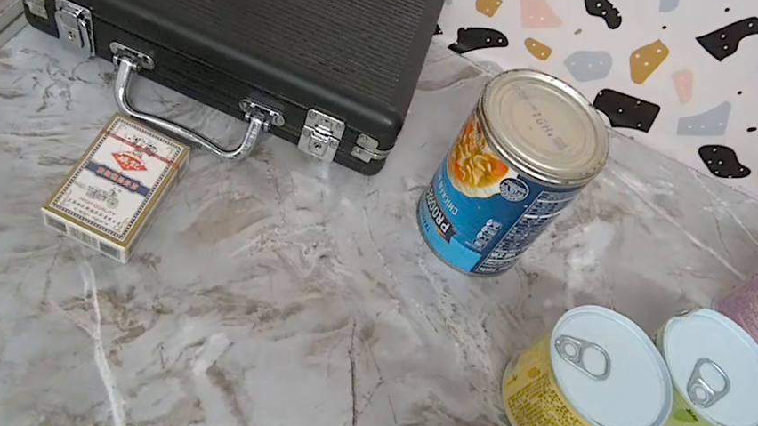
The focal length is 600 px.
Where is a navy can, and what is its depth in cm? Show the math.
Location: (527, 154)
Endpoints: (454, 144), (565, 207)
Size in pixels = sqrt((565 - 454)^2 + (207 - 144)^2) = 128 px
True size ≈ 7.6 cm
Depth = focal length * true size / size in pixels = 600 * 7.6 / 128 = 35.6 cm
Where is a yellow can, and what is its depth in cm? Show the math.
Location: (586, 388)
Endpoints: (508, 419), (657, 349)
Size in pixels = sqrt((657 - 508)^2 + (419 - 349)^2) = 165 px
True size ≈ 9.5 cm
Depth = focal length * true size / size in pixels = 600 * 9.5 / 165 = 34.5 cm
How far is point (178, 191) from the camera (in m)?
0.42
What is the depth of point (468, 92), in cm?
53.2
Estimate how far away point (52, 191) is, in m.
0.40
